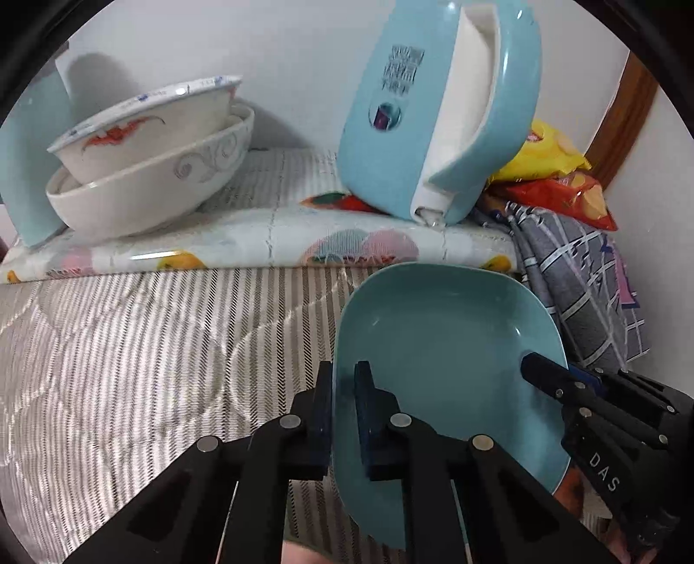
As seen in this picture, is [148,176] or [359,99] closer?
[148,176]

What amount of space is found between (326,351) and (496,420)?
4.46 inches

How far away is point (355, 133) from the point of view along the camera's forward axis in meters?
0.19

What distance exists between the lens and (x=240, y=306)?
0.528ft

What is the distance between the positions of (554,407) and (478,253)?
13.1 centimetres

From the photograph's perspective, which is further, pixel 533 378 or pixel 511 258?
pixel 511 258

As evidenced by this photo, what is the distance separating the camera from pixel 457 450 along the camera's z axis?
0.07 m

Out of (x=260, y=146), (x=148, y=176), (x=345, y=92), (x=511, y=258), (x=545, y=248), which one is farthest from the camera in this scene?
(x=260, y=146)

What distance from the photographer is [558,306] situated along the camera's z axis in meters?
0.16

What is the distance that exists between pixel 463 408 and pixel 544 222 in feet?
0.55

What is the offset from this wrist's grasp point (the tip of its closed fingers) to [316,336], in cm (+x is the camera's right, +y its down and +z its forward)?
(-1.5, -1.3, 2.9)

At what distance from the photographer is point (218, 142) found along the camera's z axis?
0.432ft

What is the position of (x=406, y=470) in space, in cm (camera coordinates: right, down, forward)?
(1.7, 4.6, 6.1)

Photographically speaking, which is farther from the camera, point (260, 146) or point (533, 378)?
point (260, 146)

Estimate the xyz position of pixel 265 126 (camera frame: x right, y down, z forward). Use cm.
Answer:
(-9.2, -20.8, 25.7)

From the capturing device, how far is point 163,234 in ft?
0.51

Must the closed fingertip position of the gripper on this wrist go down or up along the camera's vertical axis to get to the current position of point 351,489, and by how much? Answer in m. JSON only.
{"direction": "down", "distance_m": 0.043}

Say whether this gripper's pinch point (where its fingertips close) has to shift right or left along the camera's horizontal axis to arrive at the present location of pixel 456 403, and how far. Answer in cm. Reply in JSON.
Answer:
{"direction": "right", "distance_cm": 6.4}

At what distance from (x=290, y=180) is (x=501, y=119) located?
20.0cm

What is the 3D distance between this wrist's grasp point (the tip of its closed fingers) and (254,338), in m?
0.06

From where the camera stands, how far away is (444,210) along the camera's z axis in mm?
196

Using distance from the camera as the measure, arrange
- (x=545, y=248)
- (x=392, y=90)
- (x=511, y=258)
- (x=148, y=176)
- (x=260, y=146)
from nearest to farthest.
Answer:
(x=148, y=176) < (x=392, y=90) < (x=545, y=248) < (x=511, y=258) < (x=260, y=146)

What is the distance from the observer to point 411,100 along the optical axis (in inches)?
5.56

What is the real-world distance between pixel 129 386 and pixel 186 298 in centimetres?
7.1

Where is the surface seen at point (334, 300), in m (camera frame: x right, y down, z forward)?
(-0.005, 0.000, 0.175)

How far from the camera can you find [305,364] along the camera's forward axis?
5.90 inches

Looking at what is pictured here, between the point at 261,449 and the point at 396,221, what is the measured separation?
17.4 cm
